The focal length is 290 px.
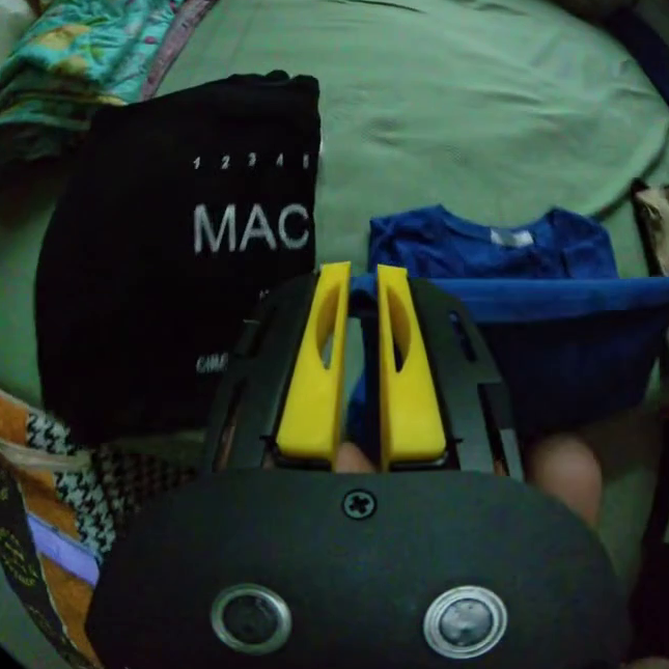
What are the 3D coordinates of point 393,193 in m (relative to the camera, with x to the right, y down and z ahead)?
(0.093, -0.225, 0.421)

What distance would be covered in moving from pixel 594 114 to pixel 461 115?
20.64 inches

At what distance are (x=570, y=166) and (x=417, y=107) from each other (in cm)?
38.4

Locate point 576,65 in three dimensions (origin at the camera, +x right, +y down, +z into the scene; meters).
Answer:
(0.848, -0.920, 0.484)

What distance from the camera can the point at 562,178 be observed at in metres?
0.433

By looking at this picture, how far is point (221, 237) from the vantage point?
0.308 m

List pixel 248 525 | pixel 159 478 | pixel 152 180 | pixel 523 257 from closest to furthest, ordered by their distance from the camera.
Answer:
pixel 248 525, pixel 152 180, pixel 523 257, pixel 159 478

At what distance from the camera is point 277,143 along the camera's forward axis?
302 mm

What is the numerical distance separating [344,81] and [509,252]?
1.530 ft

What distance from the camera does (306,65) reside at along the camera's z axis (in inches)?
17.38

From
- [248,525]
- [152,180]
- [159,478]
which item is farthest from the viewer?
[159,478]

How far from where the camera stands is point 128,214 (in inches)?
10.59

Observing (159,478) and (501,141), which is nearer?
(501,141)

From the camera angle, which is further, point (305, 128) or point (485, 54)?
point (485, 54)

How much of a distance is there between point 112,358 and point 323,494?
0.347 m

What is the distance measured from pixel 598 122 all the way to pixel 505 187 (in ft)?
1.730

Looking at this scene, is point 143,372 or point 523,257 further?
point 523,257

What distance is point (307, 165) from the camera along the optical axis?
0.323 metres

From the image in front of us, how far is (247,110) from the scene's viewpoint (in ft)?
0.942

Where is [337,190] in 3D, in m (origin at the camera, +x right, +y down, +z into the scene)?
(0.002, -0.225, 0.418)

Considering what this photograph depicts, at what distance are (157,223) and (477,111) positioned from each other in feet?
2.059

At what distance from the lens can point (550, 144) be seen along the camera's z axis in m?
0.437

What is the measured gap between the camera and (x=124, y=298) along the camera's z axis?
28.1 cm
